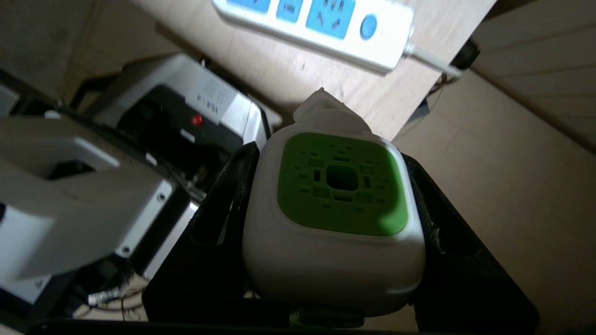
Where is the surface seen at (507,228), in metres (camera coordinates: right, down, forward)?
(0.792, 0.230, 1.165)

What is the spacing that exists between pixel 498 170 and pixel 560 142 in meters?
0.240

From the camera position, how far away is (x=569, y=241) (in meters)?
1.163

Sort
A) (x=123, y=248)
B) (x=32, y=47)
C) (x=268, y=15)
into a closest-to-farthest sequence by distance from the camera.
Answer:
(x=268, y=15) < (x=123, y=248) < (x=32, y=47)

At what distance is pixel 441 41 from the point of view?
12.28 inches

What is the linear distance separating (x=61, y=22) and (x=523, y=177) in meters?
1.785

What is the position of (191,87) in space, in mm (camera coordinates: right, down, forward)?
(-299, -221, 814)

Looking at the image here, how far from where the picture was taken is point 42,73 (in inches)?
42.54

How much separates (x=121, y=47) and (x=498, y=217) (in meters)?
1.533

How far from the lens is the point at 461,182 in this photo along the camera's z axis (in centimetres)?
115.1

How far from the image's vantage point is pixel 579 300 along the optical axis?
118.3cm

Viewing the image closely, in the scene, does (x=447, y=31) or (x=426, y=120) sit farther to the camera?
(x=426, y=120)

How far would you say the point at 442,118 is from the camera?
1125 millimetres

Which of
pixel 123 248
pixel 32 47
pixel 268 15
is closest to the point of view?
pixel 268 15

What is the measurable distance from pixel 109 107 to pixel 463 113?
1.164 metres

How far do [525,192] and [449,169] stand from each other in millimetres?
308

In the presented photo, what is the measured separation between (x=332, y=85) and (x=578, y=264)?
1423 mm

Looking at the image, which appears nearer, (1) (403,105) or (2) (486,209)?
(1) (403,105)

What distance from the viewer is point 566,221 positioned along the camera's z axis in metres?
1.156

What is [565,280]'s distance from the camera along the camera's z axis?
117.4 centimetres

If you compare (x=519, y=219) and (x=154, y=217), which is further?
(x=519, y=219)

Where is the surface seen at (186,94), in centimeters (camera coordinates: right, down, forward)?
(-31.4, -20.2, 81.6)

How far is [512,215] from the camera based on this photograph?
1.160 meters
